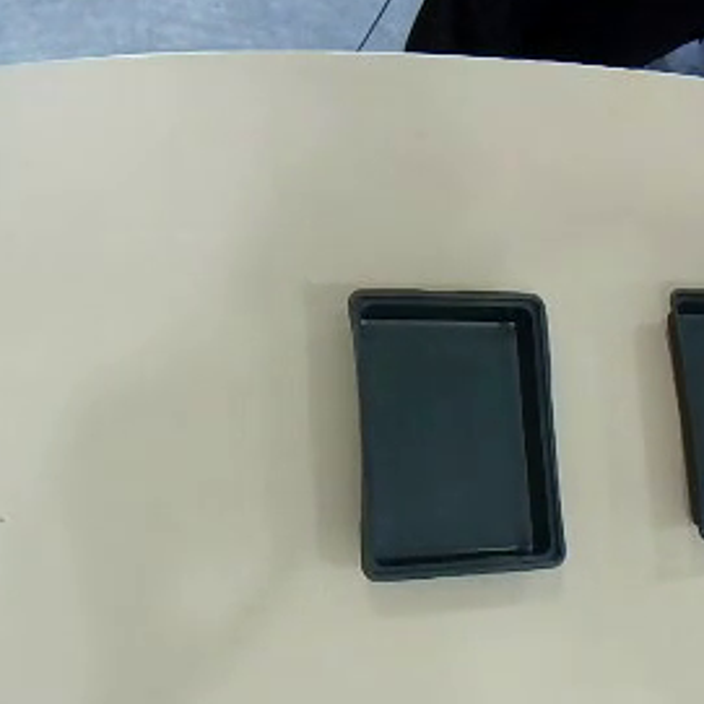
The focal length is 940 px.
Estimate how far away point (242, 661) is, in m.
0.587
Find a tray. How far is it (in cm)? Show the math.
Position in the image: (453, 364)
Opposite edges: (361, 436), (551, 428)
Apparent size = sqrt((551 - 361)^2 + (436 - 428)^2) = 190 px
Actual size: about 13.0 cm
Distance from the camera = focal length * actual size / apparent size = 940 * 13.0 / 190 = 64.3 cm
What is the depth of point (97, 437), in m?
0.569
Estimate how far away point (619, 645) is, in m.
0.671
